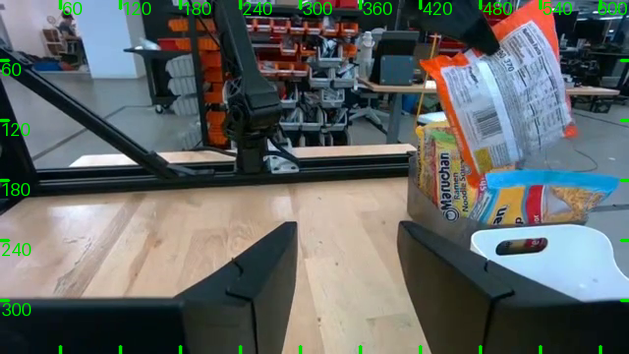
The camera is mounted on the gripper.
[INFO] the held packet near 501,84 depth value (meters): 0.31
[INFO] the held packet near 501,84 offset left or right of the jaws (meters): 0.17 right
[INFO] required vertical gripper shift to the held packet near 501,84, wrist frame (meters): 0.03 up
